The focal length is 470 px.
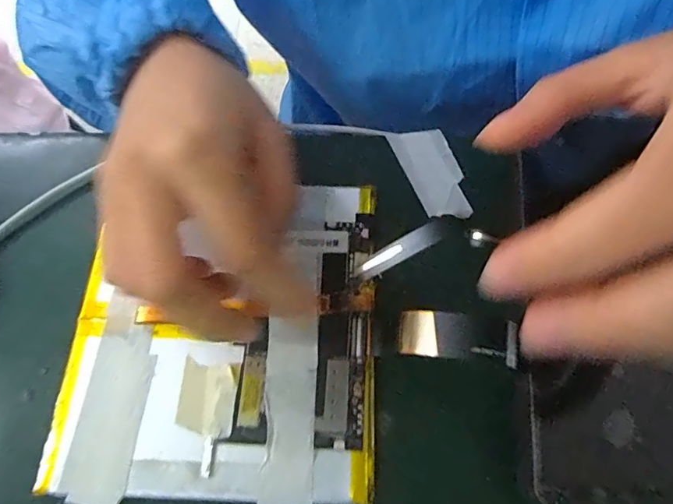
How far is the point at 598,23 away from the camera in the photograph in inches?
6.68

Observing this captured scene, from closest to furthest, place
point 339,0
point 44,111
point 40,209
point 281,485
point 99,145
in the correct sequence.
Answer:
point 281,485, point 339,0, point 40,209, point 99,145, point 44,111

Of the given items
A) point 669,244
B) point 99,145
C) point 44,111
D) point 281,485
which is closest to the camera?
point 669,244

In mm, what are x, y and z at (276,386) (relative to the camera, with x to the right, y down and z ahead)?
(-23, 52, 189)

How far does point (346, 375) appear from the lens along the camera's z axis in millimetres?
189

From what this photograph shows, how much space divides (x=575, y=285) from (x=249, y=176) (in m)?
0.11

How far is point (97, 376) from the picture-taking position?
7.74 inches

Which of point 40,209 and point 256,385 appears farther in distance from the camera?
point 40,209

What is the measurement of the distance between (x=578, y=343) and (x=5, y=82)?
73.8 cm

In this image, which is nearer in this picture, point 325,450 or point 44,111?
point 325,450

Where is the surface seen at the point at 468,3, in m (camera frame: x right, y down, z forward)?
(0.056, -0.105, 0.189)

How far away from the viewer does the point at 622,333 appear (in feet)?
0.32

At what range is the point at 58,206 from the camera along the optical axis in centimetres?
22.8

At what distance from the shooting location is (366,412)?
187mm

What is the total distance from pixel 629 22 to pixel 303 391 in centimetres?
18.5

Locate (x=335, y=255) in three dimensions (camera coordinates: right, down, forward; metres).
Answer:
(0.000, 0.001, 0.205)

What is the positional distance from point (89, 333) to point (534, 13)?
226 mm

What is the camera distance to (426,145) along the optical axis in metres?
0.23

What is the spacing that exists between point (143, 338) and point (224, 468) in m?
0.06

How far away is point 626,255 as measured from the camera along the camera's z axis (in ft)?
0.31

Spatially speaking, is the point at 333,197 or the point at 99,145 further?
the point at 99,145

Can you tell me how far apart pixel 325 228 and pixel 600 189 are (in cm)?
12.9

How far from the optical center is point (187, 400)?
0.19 m
